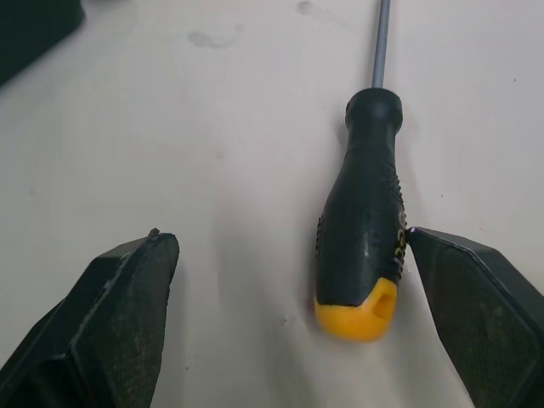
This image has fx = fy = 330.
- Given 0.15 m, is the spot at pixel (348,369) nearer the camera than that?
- yes
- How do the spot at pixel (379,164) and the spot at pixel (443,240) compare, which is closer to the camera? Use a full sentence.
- In the depth comparison of the spot at pixel (379,164) and the spot at pixel (443,240), the closer one is the spot at pixel (443,240).
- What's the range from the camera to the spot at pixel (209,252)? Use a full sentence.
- The distance from the camera to the spot at pixel (209,252) is 0.109 m.
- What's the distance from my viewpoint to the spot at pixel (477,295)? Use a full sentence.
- In camera coordinates, the spot at pixel (477,295) has a depth of 0.067 m.
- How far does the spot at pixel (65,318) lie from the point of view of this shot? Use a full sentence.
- The distance between the lens and the spot at pixel (65,318) is 0.057 m.
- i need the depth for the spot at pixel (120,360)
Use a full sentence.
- From the viewpoint of this photo, the spot at pixel (120,360) is 0.061 m away.
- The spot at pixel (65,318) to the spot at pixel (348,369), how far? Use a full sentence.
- The estimated distance from the spot at pixel (348,369) to the spot at pixel (65,318) is 0.070 m.
